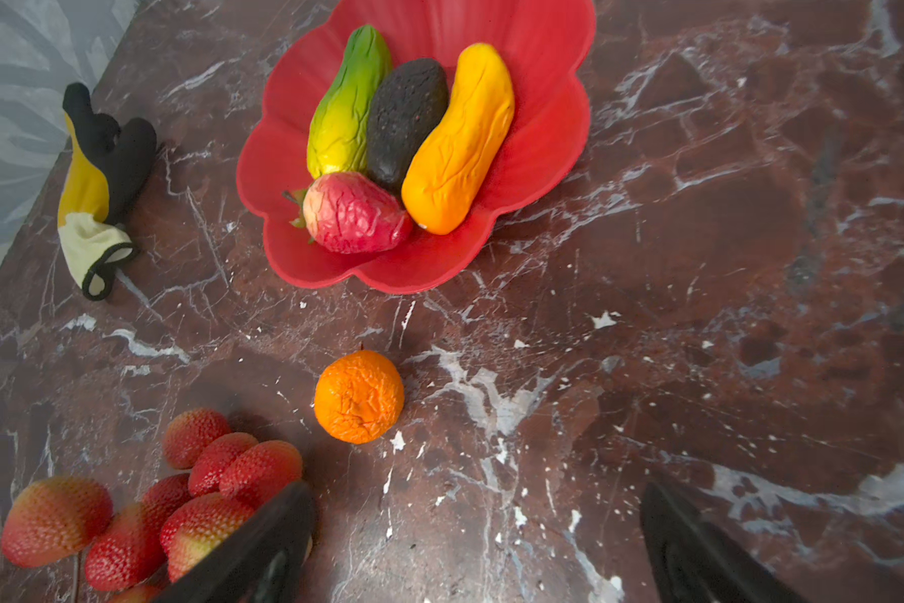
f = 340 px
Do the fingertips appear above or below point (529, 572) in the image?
above

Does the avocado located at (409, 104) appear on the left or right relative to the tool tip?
left

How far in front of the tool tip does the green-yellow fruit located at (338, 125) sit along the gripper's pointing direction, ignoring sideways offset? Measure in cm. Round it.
21 centimeters

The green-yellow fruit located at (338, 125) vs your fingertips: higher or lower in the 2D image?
higher

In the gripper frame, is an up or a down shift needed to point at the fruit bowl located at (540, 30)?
up

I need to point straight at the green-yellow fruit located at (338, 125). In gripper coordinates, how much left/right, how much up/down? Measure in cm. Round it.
left 9 centimeters / up 8 centimeters

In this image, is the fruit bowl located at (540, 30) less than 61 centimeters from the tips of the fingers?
yep

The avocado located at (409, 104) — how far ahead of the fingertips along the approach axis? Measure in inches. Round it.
8 inches

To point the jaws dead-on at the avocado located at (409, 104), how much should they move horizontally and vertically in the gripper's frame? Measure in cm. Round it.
left 4 centimeters / up 9 centimeters

